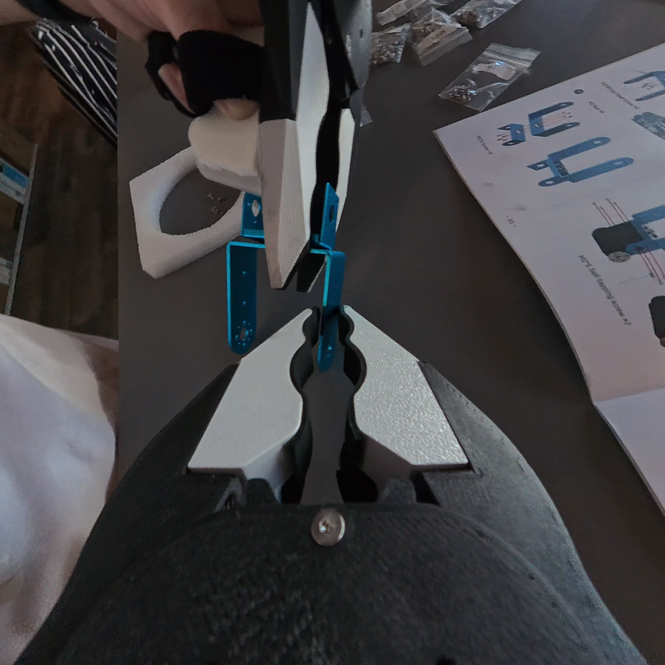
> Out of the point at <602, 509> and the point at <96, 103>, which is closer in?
the point at <602, 509>
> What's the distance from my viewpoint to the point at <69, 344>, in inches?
8.6 inches
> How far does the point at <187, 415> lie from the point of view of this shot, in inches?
3.0 inches
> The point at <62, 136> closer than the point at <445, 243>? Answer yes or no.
no
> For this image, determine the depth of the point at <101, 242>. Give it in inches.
82.5 inches
